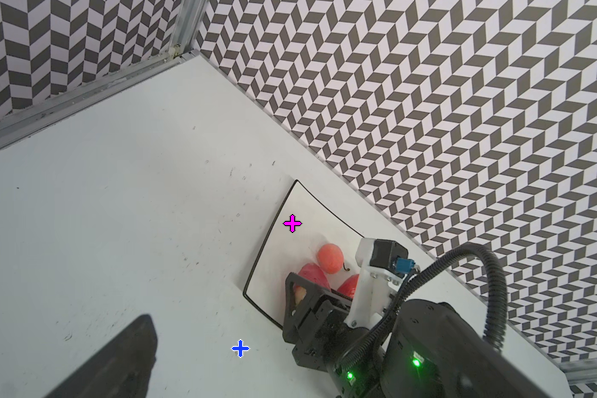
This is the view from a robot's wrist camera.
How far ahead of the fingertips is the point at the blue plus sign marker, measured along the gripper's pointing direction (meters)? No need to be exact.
0.14
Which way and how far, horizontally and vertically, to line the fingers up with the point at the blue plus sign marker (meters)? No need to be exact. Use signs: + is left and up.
0.05, -0.24
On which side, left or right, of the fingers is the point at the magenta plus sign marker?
right
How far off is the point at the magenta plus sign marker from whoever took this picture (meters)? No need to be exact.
0.49
